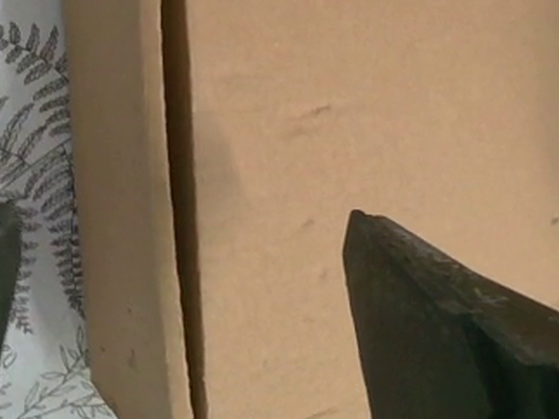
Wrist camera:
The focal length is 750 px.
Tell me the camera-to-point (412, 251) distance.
0.121 m
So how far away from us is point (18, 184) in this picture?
0.209 m
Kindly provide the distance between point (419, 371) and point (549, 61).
0.162 m
